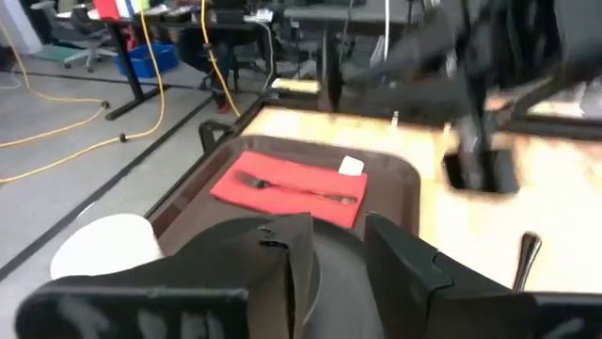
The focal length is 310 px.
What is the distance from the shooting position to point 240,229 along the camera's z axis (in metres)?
0.34

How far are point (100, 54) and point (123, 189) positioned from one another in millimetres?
2814

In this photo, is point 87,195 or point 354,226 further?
point 87,195

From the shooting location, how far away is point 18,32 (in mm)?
3651

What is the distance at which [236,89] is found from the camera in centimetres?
290.0

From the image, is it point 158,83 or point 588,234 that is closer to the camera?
point 588,234

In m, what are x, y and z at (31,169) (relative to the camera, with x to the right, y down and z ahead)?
(-1.818, -0.025, 2.010)

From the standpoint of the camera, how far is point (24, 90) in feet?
10.08

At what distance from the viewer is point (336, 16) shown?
36.12 inches

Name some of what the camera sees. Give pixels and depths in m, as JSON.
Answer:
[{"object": "fork", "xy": [286, 185], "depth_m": 0.491}]

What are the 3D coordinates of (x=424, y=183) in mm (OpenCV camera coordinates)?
(199, 17, 502)

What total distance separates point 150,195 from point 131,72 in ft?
5.12

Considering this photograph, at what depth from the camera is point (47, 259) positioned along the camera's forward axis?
4.657 ft

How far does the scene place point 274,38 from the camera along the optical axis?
2.00m

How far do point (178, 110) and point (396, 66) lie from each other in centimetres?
276.9

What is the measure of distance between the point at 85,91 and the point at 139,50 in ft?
2.24

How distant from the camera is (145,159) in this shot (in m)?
2.07

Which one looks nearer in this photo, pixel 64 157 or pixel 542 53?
pixel 542 53
